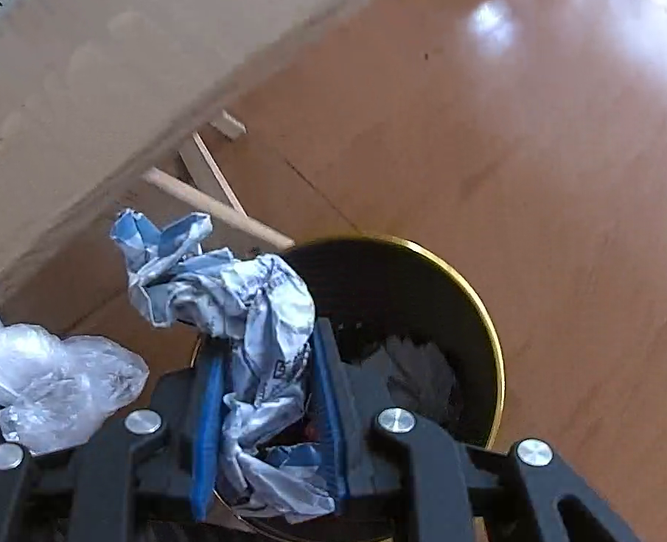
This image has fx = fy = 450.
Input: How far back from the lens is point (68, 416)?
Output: 13.6 centimeters
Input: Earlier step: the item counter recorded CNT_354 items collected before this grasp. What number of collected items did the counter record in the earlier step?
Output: CNT_354 items
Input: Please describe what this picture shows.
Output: A black gripper with blue pads holds a crumpled pale blue and white wrapper over a dark, gold-rimmed bin on a brown floor, with clear crumpled plastic to the left.
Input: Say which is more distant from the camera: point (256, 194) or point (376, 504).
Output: point (256, 194)
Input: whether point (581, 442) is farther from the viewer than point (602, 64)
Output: no
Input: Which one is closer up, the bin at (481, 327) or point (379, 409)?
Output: point (379, 409)
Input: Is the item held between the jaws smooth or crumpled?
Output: The held item is crumpled.
